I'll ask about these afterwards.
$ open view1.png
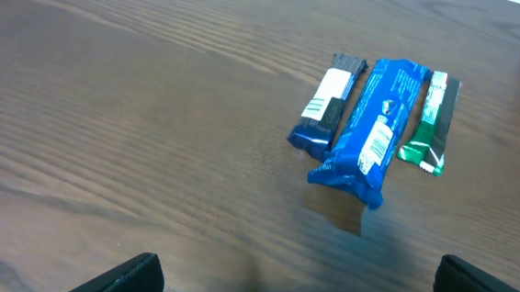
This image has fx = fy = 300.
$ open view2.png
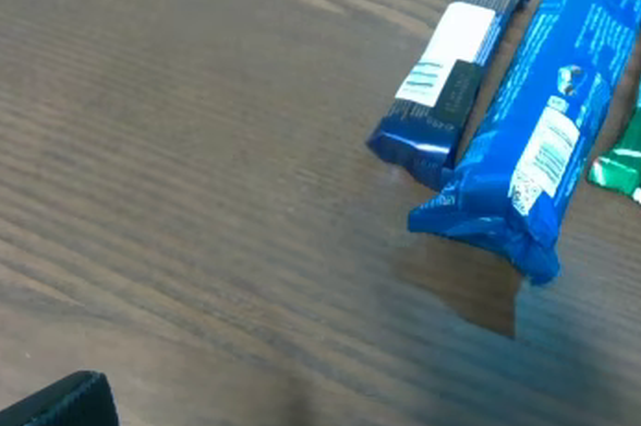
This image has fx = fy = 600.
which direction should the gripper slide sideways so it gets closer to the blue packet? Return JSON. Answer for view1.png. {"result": "right"}
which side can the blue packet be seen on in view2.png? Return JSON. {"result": "right"}
